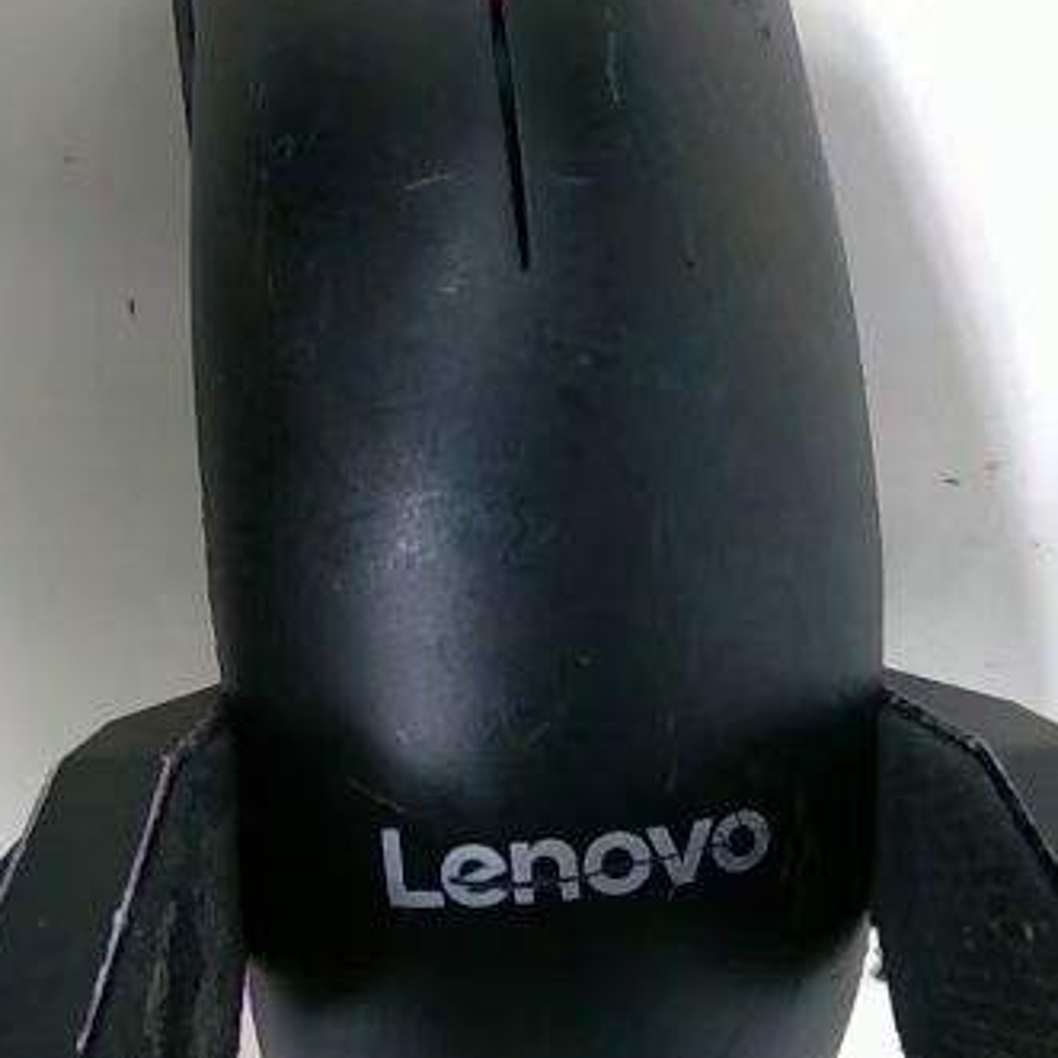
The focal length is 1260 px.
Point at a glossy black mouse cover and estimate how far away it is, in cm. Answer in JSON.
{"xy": [538, 487], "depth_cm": 8.3}
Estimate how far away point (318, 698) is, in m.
0.09
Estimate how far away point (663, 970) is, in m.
0.08
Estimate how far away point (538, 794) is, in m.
0.08
